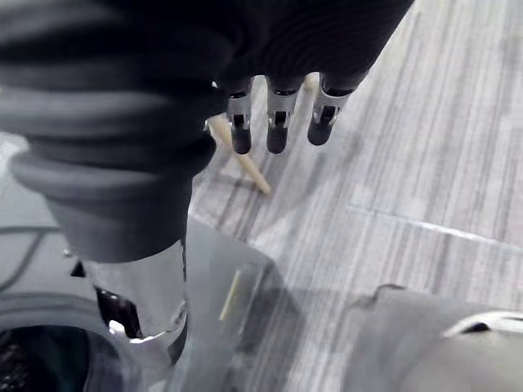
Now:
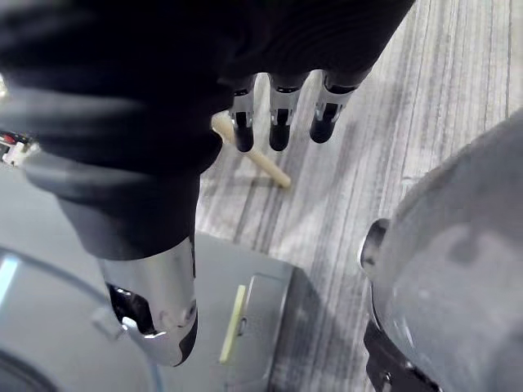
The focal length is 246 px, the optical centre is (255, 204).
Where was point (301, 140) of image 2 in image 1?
[281, 156]
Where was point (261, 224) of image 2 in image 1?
[242, 219]
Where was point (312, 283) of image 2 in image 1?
[279, 270]
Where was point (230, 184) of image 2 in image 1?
[216, 180]
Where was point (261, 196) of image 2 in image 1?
[244, 196]
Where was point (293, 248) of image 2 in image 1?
[267, 242]
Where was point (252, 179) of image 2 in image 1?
[237, 180]
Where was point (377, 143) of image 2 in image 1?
[337, 174]
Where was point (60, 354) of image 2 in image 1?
hidden
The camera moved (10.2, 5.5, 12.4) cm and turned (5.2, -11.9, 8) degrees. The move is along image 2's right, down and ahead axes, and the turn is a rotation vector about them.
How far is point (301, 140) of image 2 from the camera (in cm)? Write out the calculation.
Same point in image 1: (281, 156)
Lens distortion: small
Corrected for the turn = (281, 156) rotated by (-5.2, 11.9, -8) degrees = (328, 170)
Parallax in y = 170 - 140 = 30 px
Pixels from centre = 170 - 204 = -34 px
Depth = (focal length * move down - pixels from centre * move ahead) / parallax = (246 * 5.5 - (-34) * 12.4) / 30 = (1353 - (-421.6)) / 30 = 1774.6 / 30 = 59.2 cm
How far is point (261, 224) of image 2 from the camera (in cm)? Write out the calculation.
Same point in image 1: (242, 219)
Lens distortion: small
Corrected for the turn = (242, 219) rotated by (-5.2, 11.9, -8) degrees = (297, 240)
Parallax in x = 297 - 261 = 36 px
Pixels from centre = 297 - 255 = 42 px
Depth = (focal length * move right - pixels from centre * move ahead) / parallax = (246 * 10.2 - 42 * 12.4) / 36 = (2509.2 - 520.8) / 36 = 1988.4 / 36 = 55.2 cm
